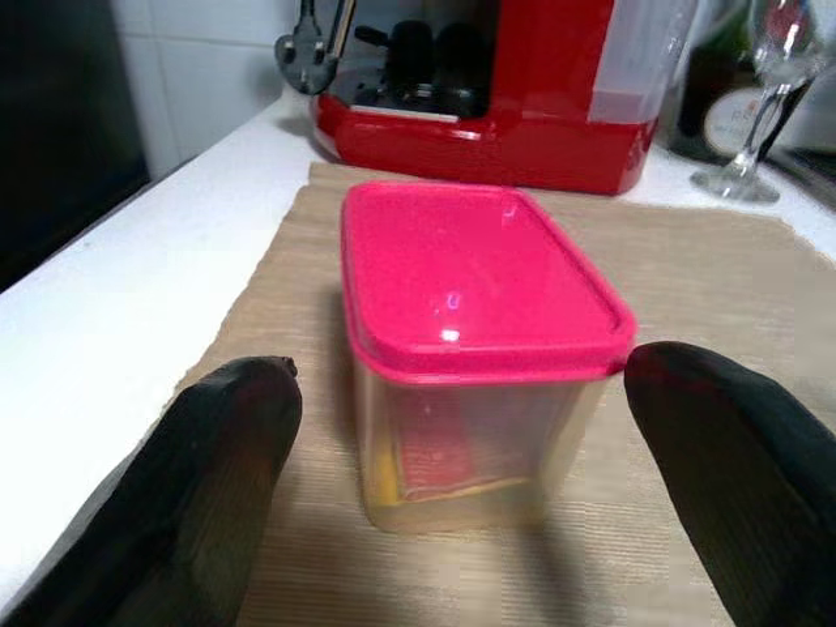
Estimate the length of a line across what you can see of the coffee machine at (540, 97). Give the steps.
Actual span: about 25.8 cm
Endpoints: (315, 97), (662, 97)
Span in the image = 662 - 315 = 347 px
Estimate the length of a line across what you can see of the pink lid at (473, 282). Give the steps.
Actual span: about 6.7 cm
Endpoints: (344, 282), (605, 282)
Span in the image = 605 - 344 = 261 px
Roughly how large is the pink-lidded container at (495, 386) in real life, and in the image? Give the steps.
Actual span: about 11.1 cm
Endpoints: (478, 187), (508, 523)
Span in the image = sqrt((508 - 478)^2 + (523 - 187)^2) = 337 px
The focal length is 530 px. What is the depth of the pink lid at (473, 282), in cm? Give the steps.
Depth = focal length * actual span / span in the image = 530 * 6.7 / 261 = 13.6 cm
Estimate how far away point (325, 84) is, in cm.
40.3
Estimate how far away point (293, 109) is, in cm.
51.8
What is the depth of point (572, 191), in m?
0.395
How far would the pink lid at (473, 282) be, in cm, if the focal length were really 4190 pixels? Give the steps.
Depth = focal length * actual span / span in the image = 4190 * 6.7 / 261 = 107.6 cm
